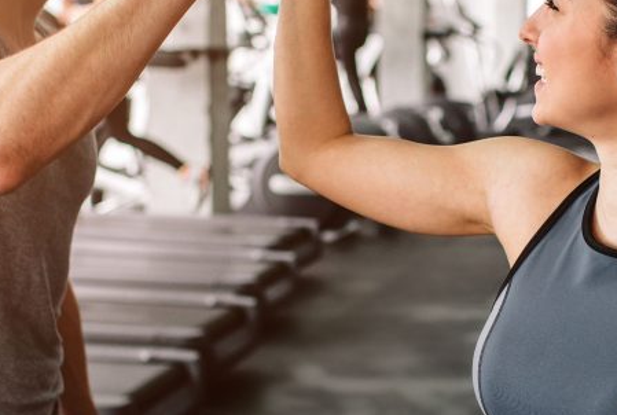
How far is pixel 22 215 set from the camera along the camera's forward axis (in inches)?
51.6

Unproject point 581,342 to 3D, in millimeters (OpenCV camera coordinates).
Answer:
(260, 129, 1116)

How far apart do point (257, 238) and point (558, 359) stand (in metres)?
4.46

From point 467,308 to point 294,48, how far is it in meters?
4.42

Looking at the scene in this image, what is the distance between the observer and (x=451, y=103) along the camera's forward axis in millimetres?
9309

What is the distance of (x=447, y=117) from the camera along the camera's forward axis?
905 cm

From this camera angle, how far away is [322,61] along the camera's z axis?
135cm

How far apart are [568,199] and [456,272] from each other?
17.3ft

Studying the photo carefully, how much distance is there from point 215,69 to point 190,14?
33 cm

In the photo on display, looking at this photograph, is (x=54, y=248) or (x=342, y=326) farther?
(x=342, y=326)

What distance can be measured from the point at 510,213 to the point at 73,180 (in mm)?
503

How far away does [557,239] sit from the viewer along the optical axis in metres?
1.20

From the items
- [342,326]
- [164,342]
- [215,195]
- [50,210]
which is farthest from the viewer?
[215,195]

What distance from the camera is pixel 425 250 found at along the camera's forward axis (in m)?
7.13

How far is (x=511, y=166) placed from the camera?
51.8 inches

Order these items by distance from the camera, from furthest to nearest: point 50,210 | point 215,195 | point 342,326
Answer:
point 215,195 > point 342,326 > point 50,210

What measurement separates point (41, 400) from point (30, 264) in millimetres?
165

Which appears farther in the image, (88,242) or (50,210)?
(88,242)

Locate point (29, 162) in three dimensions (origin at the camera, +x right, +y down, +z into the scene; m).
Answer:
(-0.23, -0.04, 1.01)

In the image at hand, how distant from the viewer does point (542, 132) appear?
1020 centimetres

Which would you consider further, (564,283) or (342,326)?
(342,326)

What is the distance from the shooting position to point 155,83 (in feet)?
22.0

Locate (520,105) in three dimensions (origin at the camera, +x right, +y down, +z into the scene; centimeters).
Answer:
(175, -85, 976)
